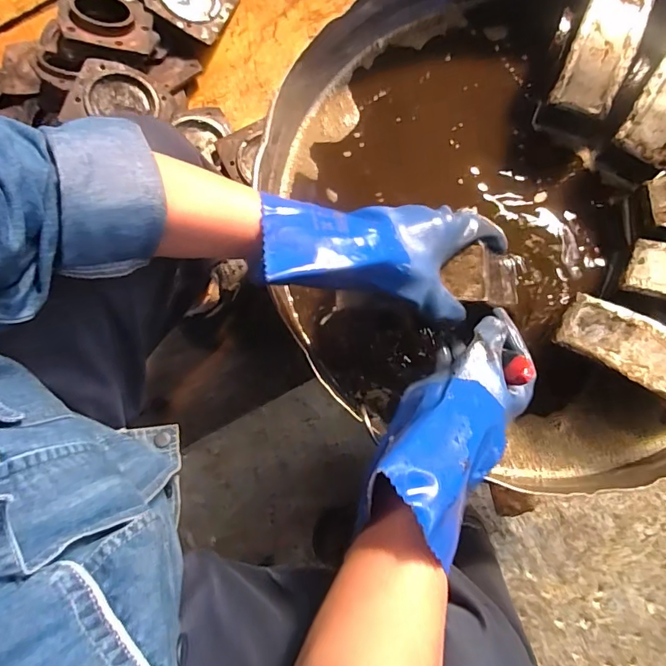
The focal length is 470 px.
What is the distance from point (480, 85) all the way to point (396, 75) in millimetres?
107

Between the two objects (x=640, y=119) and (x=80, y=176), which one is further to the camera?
(x=640, y=119)

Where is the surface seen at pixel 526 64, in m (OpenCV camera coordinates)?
(0.246, -0.341, 0.554)

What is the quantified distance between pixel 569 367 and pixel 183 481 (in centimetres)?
68.8

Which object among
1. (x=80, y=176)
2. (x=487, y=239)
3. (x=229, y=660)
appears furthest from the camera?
(x=487, y=239)

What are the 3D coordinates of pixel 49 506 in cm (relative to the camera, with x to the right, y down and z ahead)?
(-14.3, 8.7, 25.9)

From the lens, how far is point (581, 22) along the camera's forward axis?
1.550 ft

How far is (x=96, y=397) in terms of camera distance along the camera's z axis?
471mm

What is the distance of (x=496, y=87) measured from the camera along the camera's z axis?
1.817 feet

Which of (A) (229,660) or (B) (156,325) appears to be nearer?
(A) (229,660)

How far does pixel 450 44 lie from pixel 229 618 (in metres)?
0.670

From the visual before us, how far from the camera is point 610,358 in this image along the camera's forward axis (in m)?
0.433

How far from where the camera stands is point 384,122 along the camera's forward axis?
1.866 ft

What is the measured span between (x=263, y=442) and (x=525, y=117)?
0.659m

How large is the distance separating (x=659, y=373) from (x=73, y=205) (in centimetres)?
49.7

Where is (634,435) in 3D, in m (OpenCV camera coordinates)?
(0.325, 0.107, 0.487)

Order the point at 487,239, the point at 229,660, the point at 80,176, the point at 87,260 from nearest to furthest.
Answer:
the point at 80,176
the point at 87,260
the point at 229,660
the point at 487,239

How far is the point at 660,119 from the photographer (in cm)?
45.4

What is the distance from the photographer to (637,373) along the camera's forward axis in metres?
0.423

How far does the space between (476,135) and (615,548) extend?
2.296 ft

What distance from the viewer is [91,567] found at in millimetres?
237

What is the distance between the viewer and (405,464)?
0.290m

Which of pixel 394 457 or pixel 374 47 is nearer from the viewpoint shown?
pixel 394 457
